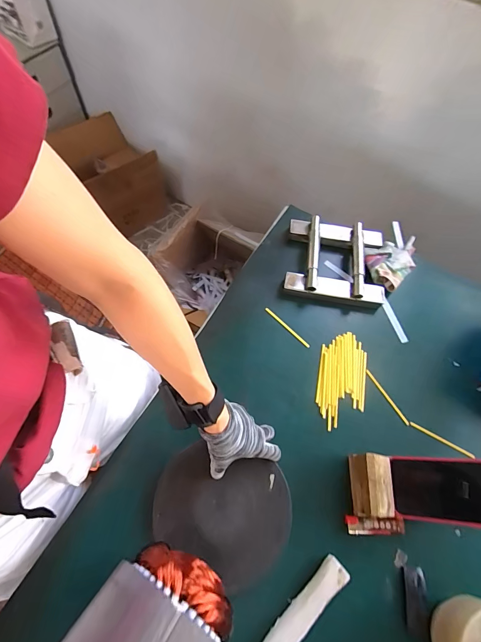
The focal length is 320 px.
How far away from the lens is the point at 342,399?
0.55 metres

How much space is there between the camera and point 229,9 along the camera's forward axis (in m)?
0.98

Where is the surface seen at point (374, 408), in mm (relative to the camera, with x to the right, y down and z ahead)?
(231, 151, 548)

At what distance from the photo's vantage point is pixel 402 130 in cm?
90.6

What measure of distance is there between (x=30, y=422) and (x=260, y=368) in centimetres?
36.9

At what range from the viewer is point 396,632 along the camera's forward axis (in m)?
0.41

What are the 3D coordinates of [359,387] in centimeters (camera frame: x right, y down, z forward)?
(21.0, 11.7, 56.1)

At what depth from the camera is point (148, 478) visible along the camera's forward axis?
0.48m

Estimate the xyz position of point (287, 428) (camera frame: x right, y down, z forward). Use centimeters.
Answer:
(7.9, 18.1, 53.6)

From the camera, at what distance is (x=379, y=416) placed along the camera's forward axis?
0.54 m

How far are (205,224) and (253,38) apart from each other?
0.61 m

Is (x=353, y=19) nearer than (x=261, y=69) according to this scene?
Yes

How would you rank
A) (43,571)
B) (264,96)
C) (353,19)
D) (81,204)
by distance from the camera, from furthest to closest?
(264,96)
(353,19)
(43,571)
(81,204)

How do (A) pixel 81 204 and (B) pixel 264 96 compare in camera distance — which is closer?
(A) pixel 81 204

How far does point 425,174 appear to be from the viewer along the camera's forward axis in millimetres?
968

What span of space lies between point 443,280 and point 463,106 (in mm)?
478

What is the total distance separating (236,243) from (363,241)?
0.52 metres

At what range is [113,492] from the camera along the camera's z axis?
478 mm

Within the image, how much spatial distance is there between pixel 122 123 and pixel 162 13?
0.42 m

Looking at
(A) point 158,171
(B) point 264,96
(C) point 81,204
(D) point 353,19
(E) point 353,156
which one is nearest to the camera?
(C) point 81,204

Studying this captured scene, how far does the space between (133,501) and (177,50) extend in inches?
54.98

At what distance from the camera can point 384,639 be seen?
1.355 ft

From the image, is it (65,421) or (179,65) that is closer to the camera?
(65,421)
